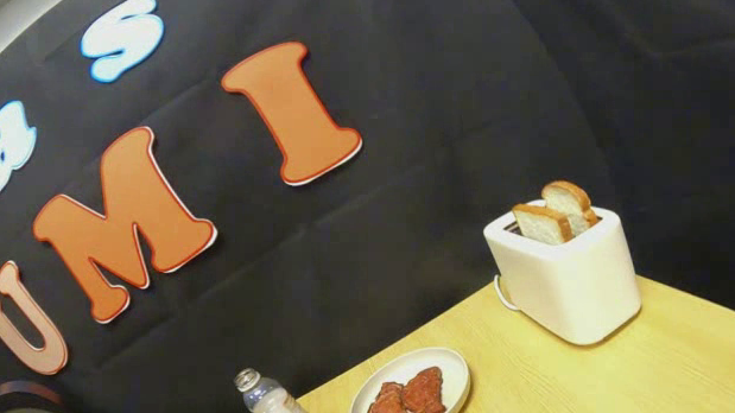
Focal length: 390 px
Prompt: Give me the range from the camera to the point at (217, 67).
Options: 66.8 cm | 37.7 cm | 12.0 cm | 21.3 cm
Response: 66.8 cm

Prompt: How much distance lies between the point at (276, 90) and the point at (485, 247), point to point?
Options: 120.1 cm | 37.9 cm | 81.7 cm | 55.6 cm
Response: 55.6 cm

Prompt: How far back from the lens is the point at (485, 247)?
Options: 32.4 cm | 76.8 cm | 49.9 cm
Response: 76.8 cm

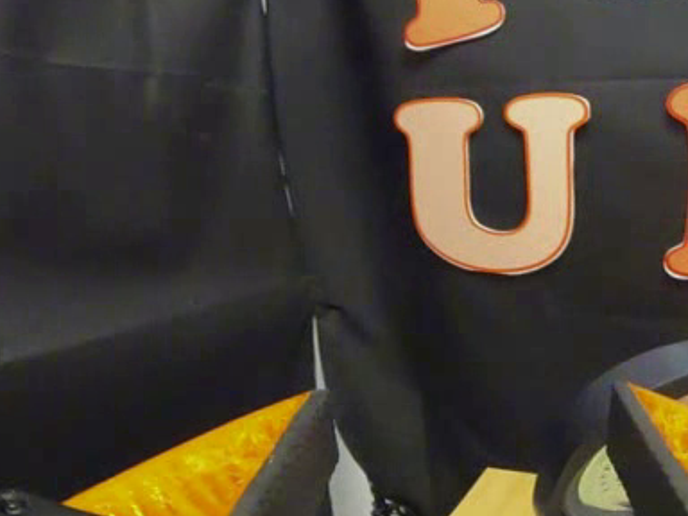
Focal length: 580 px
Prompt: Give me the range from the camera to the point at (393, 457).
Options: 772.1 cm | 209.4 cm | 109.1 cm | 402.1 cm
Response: 109.1 cm

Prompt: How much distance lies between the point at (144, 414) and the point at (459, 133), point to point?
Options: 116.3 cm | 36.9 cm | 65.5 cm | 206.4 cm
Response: 65.5 cm

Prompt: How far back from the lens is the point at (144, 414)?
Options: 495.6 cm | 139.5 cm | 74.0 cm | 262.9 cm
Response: 74.0 cm

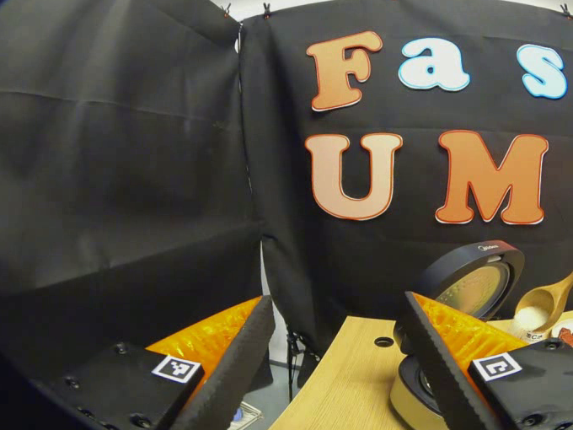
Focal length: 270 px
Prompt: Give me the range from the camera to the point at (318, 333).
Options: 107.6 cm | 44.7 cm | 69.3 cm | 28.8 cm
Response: 107.6 cm

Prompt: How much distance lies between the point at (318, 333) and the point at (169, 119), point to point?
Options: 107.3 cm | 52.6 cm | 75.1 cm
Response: 107.3 cm

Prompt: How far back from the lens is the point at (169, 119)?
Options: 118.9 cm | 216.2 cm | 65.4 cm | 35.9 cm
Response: 65.4 cm

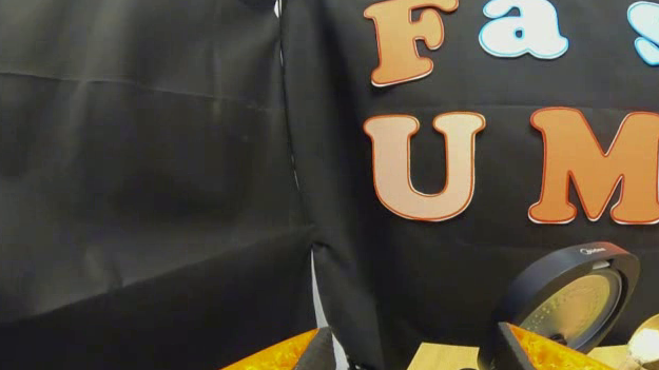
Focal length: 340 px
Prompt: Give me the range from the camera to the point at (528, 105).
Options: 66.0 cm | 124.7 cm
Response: 66.0 cm

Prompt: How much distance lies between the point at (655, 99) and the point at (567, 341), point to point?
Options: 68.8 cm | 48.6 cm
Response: 68.8 cm

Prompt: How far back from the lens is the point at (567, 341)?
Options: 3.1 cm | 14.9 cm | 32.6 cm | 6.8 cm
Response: 32.6 cm

